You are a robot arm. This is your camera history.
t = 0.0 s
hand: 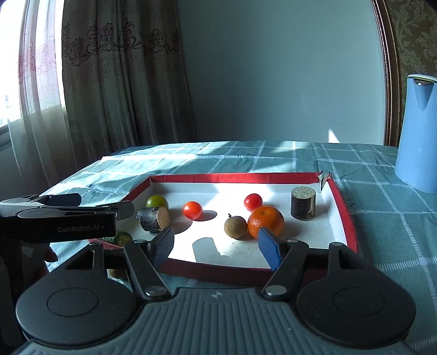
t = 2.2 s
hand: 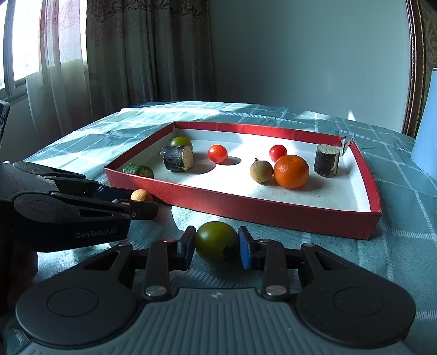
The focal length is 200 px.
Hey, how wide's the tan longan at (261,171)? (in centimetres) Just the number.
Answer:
2.9
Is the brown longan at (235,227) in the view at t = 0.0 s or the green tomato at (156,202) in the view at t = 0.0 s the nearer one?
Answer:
brown longan
